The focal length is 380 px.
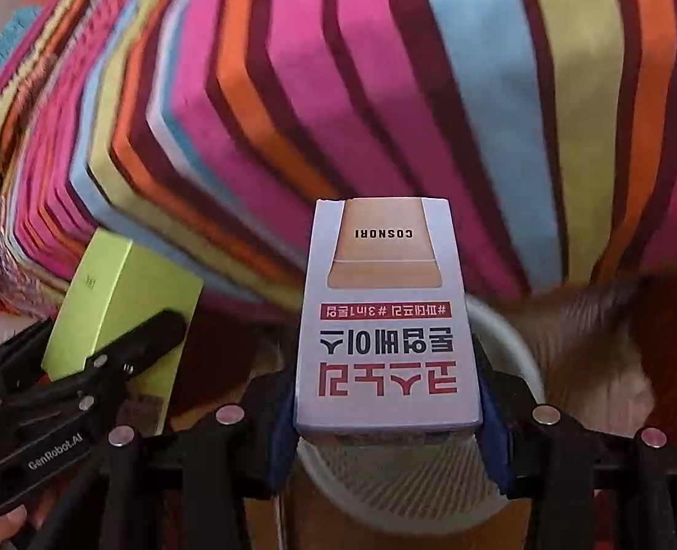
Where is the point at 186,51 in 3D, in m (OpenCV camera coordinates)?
(-0.085, -0.114, 0.162)

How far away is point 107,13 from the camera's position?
0.33m

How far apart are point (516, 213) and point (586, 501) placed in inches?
6.83

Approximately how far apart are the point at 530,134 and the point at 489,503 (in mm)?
313

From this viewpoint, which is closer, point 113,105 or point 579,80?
point 579,80

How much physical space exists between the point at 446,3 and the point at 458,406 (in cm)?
12.7

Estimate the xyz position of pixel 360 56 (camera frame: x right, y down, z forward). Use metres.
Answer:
(0.006, -0.080, 0.122)

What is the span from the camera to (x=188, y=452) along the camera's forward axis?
6.8 cm

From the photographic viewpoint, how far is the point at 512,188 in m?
0.17

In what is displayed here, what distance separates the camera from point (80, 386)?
0.12 meters

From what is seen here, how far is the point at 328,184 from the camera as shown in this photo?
0.612ft

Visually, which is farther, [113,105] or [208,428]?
[113,105]

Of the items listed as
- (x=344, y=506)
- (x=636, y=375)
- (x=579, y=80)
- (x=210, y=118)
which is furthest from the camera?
(x=636, y=375)

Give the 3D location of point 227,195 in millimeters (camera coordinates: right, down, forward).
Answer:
(-63, -43, 202)

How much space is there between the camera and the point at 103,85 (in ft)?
0.71

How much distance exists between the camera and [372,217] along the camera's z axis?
0.412 feet

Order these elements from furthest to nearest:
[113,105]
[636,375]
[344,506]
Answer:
1. [636,375]
2. [344,506]
3. [113,105]

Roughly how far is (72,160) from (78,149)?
1.2 cm

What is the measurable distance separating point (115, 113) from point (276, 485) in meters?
0.23

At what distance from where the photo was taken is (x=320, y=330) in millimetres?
103

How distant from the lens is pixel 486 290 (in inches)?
12.34

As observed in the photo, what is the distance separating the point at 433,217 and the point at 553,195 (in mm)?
98

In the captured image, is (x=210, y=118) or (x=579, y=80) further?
(x=210, y=118)
